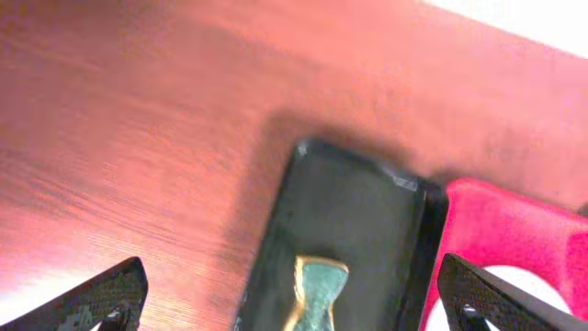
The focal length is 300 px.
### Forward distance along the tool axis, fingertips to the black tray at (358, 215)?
Roughly 22.6 cm ahead of the tips.

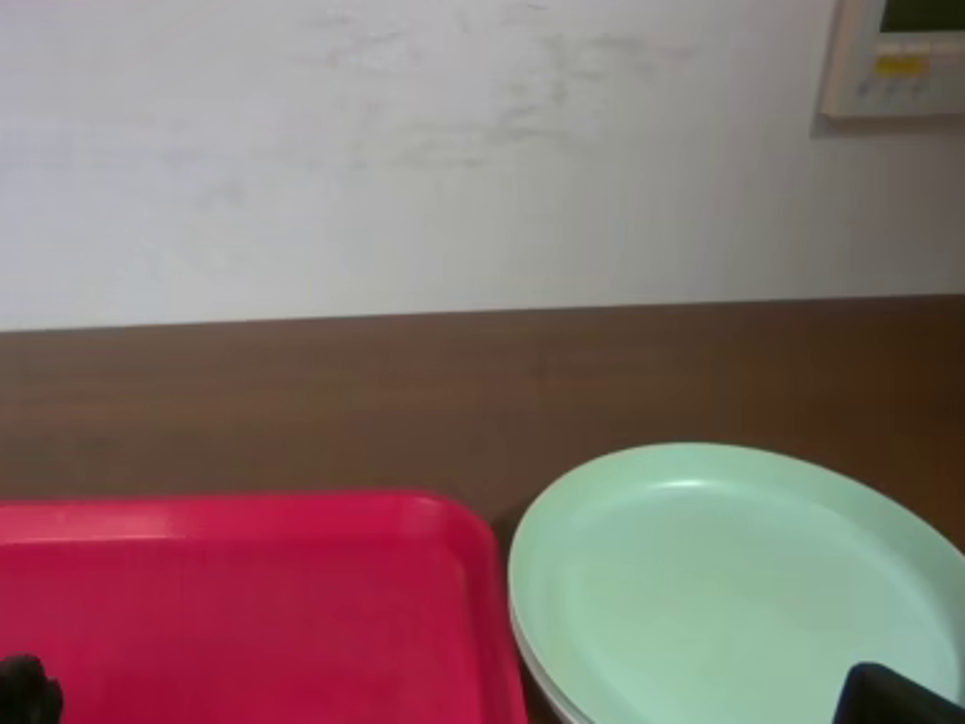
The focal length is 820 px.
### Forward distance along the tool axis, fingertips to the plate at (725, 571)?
Roughly 22.2 cm ahead of the tips.

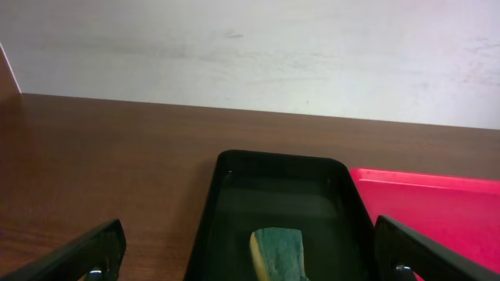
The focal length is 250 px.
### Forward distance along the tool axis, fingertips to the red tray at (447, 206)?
Roughly 22.1 cm ahead of the tips.

